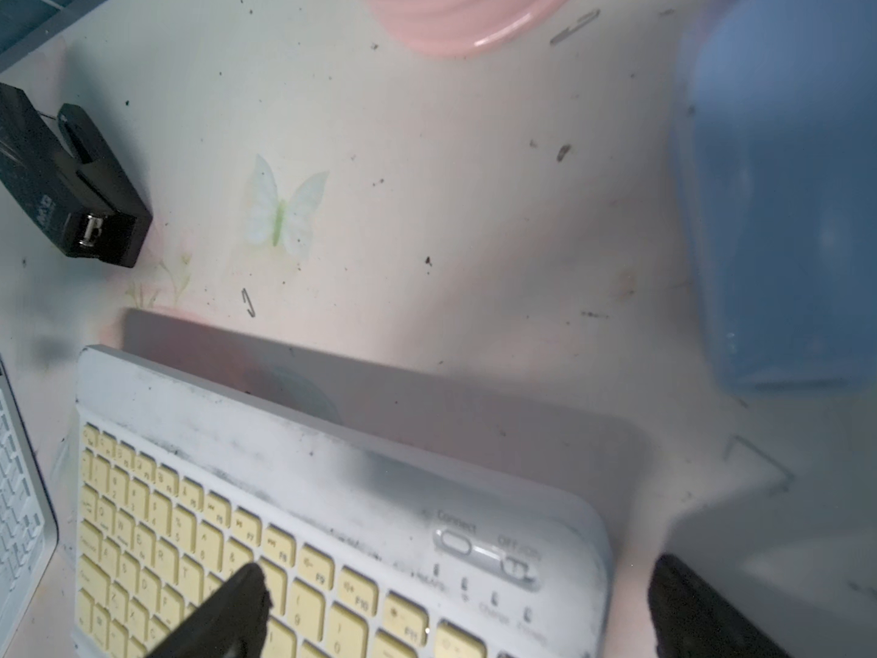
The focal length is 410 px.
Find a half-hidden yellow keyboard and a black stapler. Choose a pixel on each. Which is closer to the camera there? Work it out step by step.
Half-hidden yellow keyboard: pixel (433, 612), depth ≈ 11.0 cm
Black stapler: pixel (72, 188), depth ≈ 18.3 cm
Comparison: 11.0 < 18.3
Answer: half-hidden yellow keyboard
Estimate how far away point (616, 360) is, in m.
0.10
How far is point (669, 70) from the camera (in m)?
0.10
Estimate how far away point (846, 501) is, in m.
0.08
